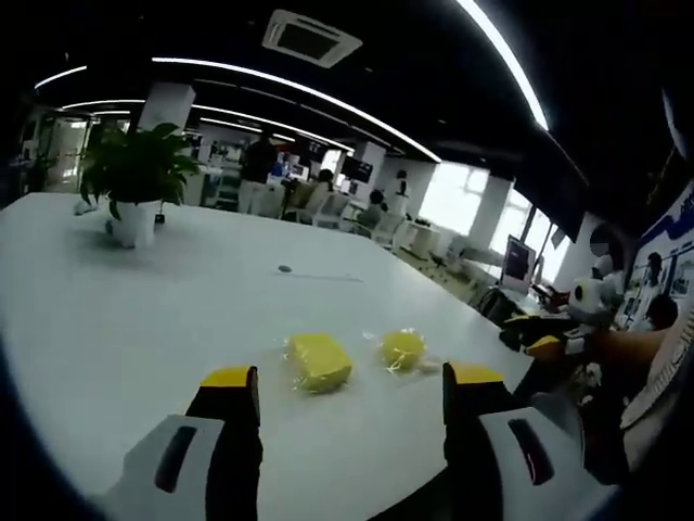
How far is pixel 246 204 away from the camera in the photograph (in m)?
2.670

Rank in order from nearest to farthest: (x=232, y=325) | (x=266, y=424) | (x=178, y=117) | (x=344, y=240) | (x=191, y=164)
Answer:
(x=266, y=424) < (x=232, y=325) < (x=191, y=164) < (x=344, y=240) < (x=178, y=117)

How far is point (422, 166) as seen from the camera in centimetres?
579.9

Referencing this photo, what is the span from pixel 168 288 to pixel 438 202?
19.162 feet

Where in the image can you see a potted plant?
(137,179)

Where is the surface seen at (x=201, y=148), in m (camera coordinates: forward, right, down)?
(4.017, -3.478, -2.619)

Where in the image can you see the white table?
(152, 315)

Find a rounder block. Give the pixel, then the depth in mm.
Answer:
[402,348], 402 mm

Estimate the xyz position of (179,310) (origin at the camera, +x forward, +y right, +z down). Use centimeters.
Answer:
(32.2, -30.9, 9.0)

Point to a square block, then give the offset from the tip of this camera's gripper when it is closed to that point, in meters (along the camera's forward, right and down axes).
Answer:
[318,360], offset (0.182, -0.045, 0.093)

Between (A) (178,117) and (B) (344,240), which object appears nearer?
(B) (344,240)

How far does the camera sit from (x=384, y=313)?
1.957 ft

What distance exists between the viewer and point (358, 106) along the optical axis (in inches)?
147.29

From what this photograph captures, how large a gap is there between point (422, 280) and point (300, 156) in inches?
123.00

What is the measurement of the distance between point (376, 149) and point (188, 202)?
5.435 meters

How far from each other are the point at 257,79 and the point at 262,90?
538 millimetres

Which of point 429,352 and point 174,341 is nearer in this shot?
point 174,341

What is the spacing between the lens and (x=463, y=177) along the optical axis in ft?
16.098

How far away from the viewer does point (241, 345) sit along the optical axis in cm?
32.4

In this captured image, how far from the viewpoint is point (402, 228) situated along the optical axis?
438.5 cm

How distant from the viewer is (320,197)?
2801 millimetres
